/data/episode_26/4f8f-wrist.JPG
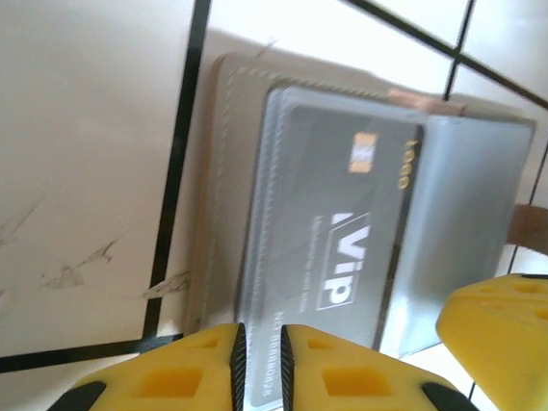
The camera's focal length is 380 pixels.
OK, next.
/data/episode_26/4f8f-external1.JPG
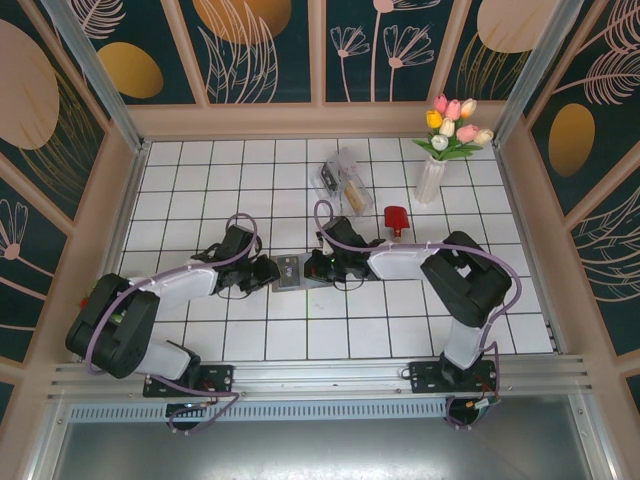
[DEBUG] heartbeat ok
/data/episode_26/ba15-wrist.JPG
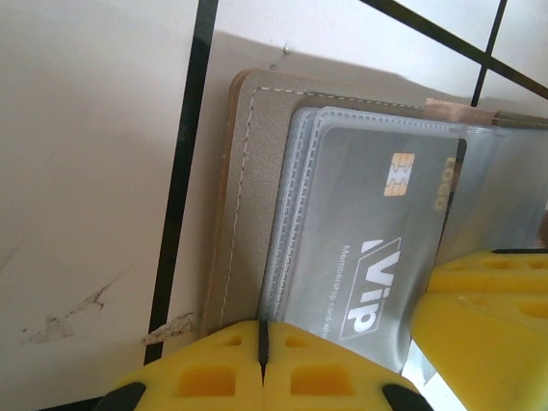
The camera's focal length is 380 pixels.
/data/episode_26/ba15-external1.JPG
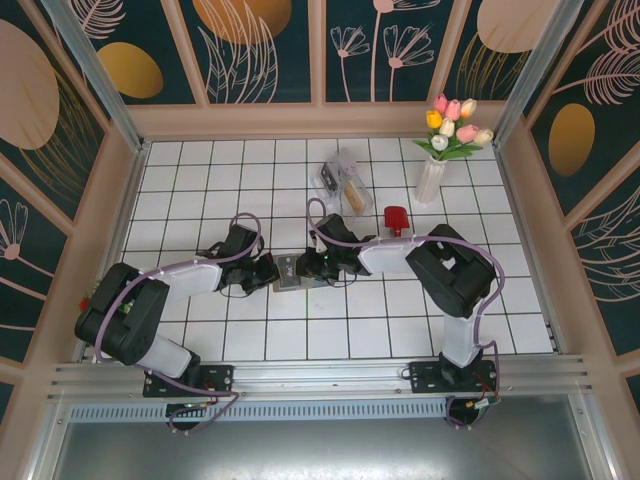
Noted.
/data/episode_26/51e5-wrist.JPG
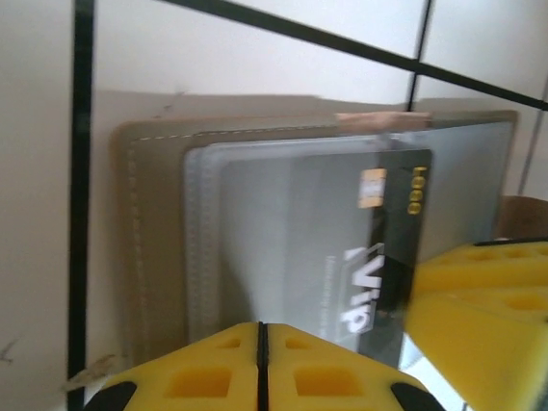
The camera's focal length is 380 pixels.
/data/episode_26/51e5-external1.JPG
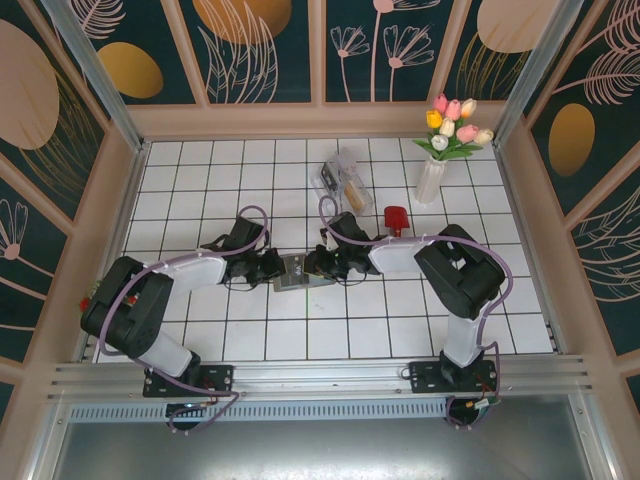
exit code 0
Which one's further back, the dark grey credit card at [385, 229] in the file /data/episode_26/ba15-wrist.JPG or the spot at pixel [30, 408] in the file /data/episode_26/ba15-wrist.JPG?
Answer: the dark grey credit card at [385, 229] in the file /data/episode_26/ba15-wrist.JPG
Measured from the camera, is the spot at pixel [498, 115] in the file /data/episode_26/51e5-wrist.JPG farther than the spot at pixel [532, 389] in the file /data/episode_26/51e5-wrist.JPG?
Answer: yes
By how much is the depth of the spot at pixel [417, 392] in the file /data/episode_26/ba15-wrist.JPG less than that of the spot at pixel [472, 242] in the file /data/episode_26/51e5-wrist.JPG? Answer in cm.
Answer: 9.9 cm
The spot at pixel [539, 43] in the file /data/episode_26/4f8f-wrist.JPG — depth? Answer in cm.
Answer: 17.2 cm
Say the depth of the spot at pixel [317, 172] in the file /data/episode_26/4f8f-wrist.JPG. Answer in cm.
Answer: 10.3 cm
